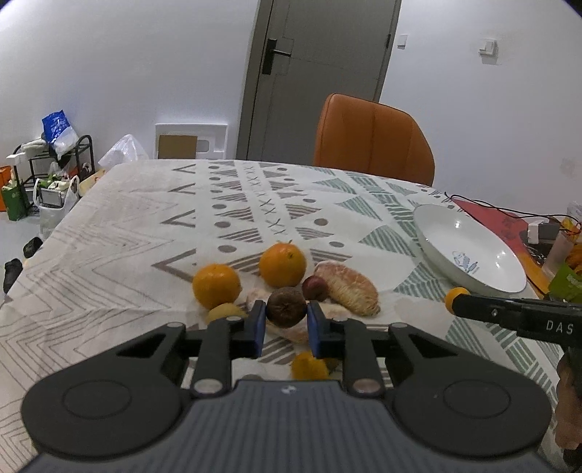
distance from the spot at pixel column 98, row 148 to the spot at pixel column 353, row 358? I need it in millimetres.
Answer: 1910 mm
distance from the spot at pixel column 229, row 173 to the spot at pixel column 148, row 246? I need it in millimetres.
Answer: 223 mm
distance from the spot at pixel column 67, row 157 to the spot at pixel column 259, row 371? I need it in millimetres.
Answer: 1823 mm
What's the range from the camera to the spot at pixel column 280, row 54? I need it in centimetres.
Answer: 130.4 cm
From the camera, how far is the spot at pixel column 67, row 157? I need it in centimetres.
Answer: 121.0 cm
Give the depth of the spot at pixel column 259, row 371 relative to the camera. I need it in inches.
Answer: 6.8 in
